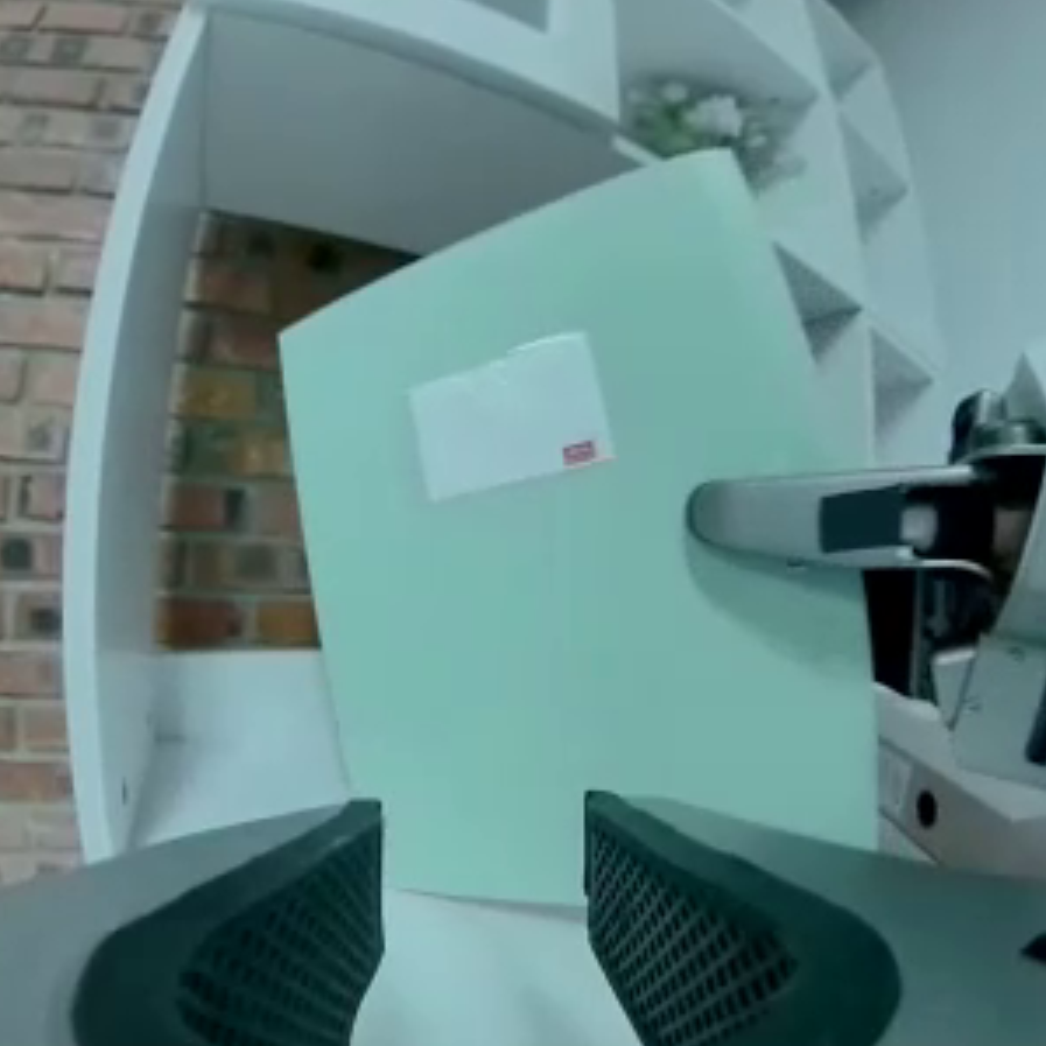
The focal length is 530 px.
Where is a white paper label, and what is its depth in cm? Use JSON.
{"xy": [516, 418], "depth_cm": 22.4}
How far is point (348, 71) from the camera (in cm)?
27.8
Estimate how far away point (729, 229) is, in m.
0.18
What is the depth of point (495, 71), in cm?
27.9
